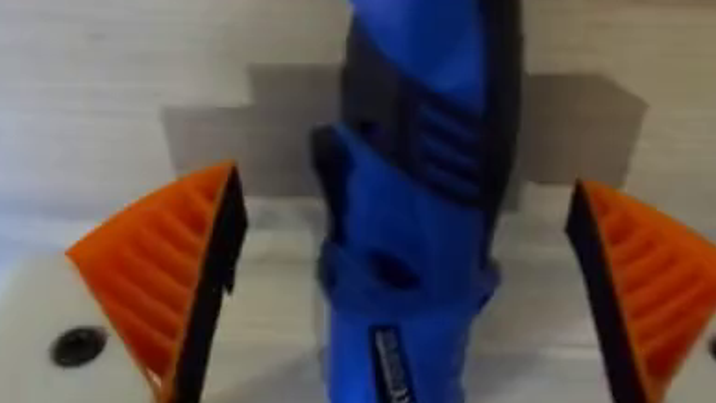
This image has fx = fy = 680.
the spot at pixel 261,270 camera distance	25 centimeters
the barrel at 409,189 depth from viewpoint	18 centimeters
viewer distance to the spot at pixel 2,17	20 centimeters
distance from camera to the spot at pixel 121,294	14 centimeters
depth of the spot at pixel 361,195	18 centimeters
